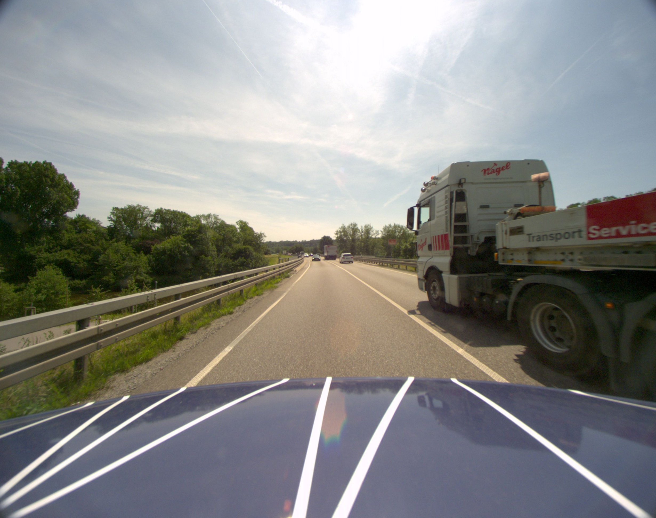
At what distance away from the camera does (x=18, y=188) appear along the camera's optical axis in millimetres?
65466

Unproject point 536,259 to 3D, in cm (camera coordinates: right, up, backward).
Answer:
(347, -1, -402)

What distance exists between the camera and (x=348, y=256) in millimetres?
35283

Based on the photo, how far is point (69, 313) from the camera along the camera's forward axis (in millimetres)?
26876

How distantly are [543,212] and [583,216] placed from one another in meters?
0.76

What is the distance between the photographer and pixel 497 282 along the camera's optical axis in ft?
13.2

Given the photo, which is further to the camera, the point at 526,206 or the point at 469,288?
the point at 469,288

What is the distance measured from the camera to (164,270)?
79836mm

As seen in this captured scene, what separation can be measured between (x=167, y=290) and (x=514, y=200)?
9026 cm

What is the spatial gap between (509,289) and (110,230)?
346ft

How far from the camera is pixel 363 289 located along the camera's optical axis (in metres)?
10.8

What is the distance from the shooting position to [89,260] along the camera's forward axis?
69431 millimetres

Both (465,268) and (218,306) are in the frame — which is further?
(218,306)

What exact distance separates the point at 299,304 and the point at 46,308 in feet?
122

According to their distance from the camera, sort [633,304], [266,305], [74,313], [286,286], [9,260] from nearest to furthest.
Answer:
[633,304], [266,305], [286,286], [74,313], [9,260]

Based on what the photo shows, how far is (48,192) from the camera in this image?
218 ft

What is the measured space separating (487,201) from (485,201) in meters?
0.07

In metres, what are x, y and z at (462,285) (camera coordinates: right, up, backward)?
(2.64, -0.52, -4.74)

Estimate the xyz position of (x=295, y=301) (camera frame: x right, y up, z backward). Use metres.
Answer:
(-1.17, -1.52, -8.64)

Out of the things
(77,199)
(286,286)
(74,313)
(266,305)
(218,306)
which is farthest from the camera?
(77,199)

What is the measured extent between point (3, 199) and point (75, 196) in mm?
13810

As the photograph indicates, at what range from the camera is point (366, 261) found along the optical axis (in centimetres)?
3768
